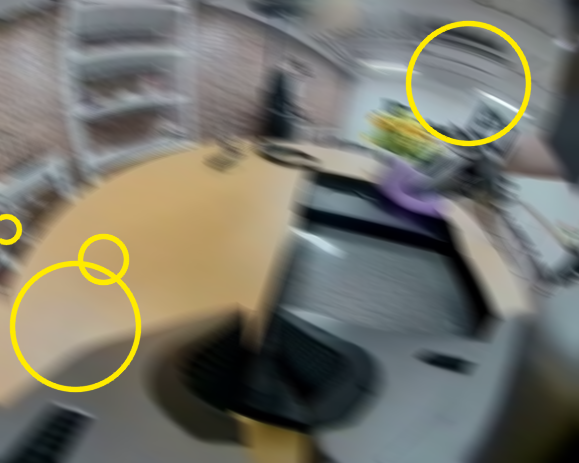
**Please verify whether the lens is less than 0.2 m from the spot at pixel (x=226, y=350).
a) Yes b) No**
a

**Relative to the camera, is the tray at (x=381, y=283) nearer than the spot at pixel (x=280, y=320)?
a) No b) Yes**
a

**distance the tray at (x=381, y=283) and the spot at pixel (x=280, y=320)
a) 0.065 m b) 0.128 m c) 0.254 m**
b

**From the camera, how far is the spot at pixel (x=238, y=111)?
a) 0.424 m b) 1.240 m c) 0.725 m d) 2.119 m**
d

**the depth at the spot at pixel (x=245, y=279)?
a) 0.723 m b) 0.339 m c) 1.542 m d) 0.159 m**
d

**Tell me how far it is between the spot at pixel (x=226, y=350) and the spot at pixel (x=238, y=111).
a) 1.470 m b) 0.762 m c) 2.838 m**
c

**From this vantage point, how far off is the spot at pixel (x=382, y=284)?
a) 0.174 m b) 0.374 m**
a

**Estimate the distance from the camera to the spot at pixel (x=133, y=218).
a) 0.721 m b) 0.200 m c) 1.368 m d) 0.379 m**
b

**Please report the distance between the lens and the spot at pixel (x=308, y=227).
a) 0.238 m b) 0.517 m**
a

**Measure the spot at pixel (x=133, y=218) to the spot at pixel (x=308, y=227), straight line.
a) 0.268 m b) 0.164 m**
a

